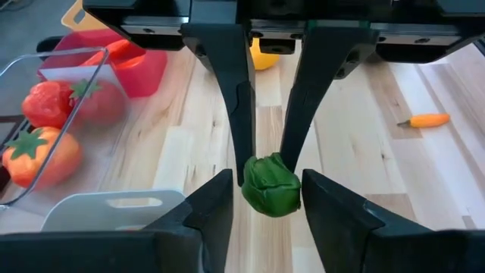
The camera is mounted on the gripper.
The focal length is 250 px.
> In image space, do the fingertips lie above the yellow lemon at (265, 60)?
No.
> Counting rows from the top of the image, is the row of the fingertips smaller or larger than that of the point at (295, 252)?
Smaller.
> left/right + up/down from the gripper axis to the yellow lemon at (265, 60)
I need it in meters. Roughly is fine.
Right: 0.02 meters, then up: 0.04 meters.
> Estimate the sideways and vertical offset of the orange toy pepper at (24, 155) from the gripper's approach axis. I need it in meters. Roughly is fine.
Left: 0.28 meters, then down: 0.07 meters.
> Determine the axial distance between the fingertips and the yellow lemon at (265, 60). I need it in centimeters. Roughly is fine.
33 centimeters.
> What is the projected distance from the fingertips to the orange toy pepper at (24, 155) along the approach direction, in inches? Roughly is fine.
7 inches.
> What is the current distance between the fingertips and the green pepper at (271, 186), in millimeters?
6 millimeters.
